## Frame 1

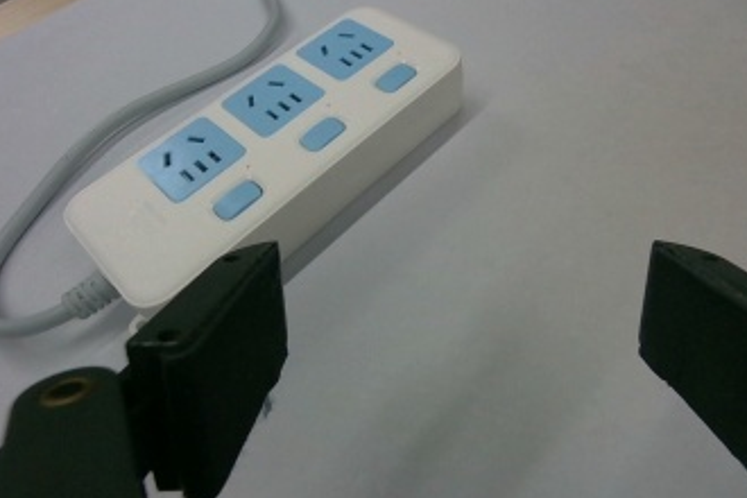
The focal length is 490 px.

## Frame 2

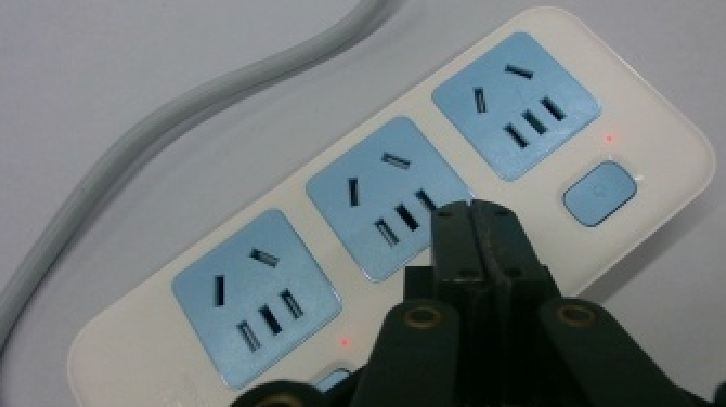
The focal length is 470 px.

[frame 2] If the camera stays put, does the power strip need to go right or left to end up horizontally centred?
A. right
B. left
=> B
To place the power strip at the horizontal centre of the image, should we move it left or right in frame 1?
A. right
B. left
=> A
